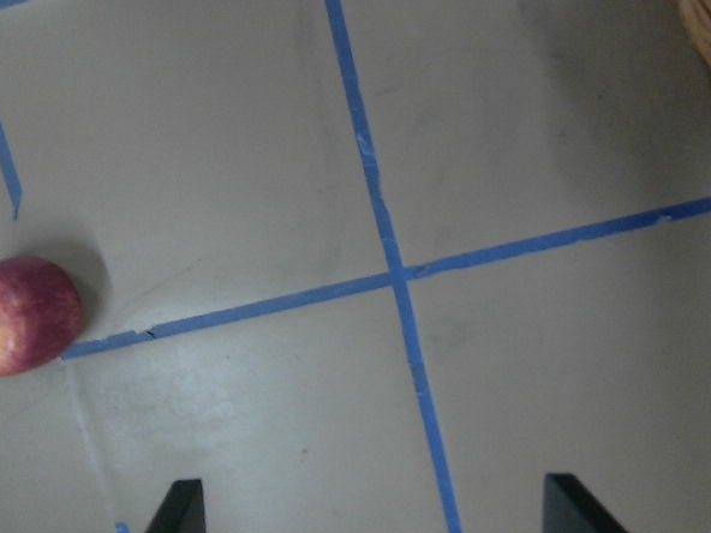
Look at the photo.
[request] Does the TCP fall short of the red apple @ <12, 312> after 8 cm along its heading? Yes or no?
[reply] yes
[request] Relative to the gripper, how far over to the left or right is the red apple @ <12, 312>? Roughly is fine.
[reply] 0.20 m to the left
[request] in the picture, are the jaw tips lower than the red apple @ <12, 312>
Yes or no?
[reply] yes
